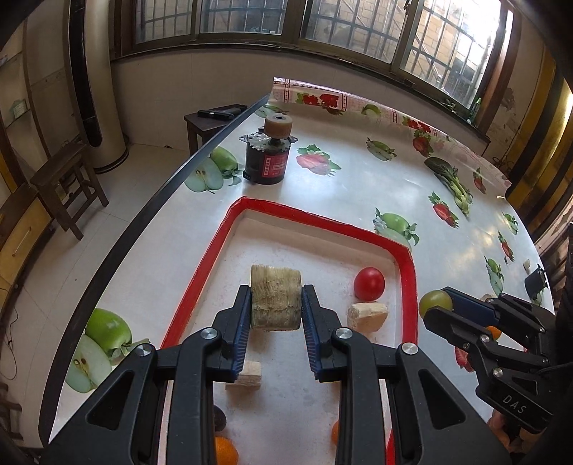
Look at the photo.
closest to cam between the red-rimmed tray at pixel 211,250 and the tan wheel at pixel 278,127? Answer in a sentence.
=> Between the tan wheel at pixel 278,127 and the red-rimmed tray at pixel 211,250, the nearer to the camera turns out to be the red-rimmed tray.
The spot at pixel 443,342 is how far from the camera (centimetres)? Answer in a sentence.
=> Seen from the camera, the spot at pixel 443,342 lies at a depth of 18.3 cm.
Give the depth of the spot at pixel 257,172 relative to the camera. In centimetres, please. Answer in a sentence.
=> The spot at pixel 257,172 has a depth from the camera of 28.5 cm.
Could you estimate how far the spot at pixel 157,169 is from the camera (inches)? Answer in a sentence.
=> The spot at pixel 157,169 lies at roughly 57.3 in from the camera.
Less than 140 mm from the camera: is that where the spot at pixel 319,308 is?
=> yes
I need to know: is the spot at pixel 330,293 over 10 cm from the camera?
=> yes
